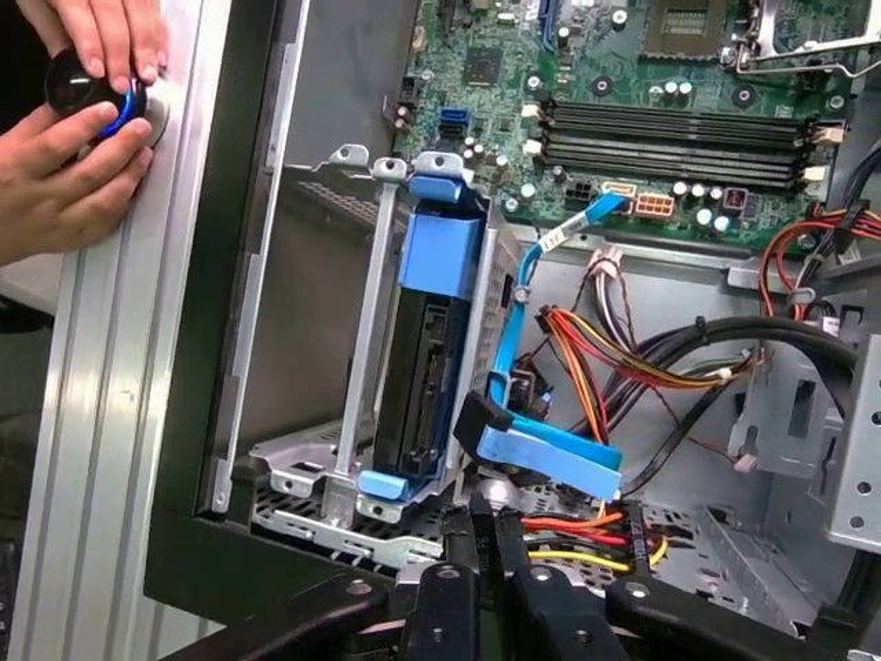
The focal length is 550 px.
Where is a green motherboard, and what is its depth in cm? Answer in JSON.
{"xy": [567, 102], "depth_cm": 31.3}
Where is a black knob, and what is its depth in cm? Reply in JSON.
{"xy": [72, 90], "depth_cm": 37.2}
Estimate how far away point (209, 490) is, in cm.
20.0
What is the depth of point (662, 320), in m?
0.31
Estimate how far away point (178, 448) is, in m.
0.20
